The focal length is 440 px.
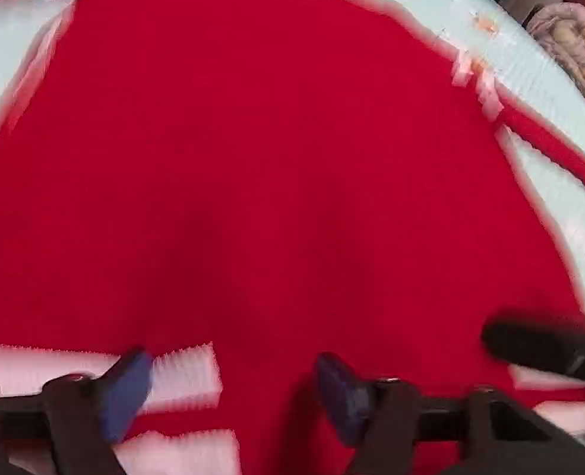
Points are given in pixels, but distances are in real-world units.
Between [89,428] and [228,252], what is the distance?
0.14 meters

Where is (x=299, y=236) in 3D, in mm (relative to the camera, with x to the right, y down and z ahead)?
(4, -1, 241)

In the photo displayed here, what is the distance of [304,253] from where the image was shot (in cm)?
23.4

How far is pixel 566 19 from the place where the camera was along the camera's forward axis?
4.711 feet

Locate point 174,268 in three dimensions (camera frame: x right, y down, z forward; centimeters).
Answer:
(-5.2, 1.4, 19.0)

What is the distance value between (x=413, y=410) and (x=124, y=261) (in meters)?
0.14

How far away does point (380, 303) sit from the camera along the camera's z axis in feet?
0.77

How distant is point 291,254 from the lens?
230mm

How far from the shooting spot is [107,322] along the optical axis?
0.538 feet

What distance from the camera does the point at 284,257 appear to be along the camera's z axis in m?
0.23

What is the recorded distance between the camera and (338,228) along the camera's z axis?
25.7 centimetres

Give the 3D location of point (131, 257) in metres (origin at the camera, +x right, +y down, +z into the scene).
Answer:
(-0.070, 0.009, 0.185)

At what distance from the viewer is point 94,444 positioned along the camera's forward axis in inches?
2.69

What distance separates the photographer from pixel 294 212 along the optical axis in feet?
0.82
